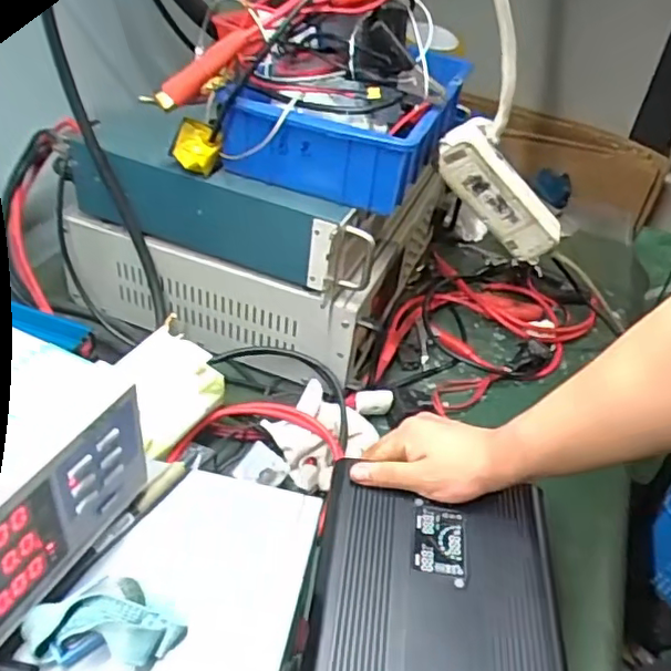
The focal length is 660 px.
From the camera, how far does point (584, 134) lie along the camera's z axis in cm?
143.4

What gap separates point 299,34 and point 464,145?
0.687 ft

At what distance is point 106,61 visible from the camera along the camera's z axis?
1109 millimetres

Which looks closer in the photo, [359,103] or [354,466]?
[354,466]

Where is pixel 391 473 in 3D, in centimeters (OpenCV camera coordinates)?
(4.7, 11.6, 55.5)

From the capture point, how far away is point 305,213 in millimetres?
671

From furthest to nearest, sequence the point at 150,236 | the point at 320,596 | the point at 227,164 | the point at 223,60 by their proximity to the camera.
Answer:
the point at 150,236, the point at 227,164, the point at 223,60, the point at 320,596

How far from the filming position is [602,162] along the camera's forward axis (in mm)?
1367

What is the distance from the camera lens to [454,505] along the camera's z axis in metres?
0.55

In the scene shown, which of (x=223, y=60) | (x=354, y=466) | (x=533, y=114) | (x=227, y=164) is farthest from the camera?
(x=533, y=114)

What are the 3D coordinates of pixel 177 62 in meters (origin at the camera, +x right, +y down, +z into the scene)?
(-0.269, -0.465, 1.127)

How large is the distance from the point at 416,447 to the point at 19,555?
0.33 metres

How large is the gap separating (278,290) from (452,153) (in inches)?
9.47

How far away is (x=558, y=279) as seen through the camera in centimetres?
100.7

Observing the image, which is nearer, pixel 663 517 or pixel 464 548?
pixel 464 548

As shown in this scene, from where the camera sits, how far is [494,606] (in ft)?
1.60

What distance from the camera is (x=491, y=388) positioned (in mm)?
837

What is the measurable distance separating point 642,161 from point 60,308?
1.16m

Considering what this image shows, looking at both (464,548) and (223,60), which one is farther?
(223,60)

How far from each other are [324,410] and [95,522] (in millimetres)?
418

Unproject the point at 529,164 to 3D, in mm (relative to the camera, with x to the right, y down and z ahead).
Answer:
(412, -363, 1403)

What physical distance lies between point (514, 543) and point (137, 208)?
1.740ft

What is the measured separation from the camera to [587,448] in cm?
46.9
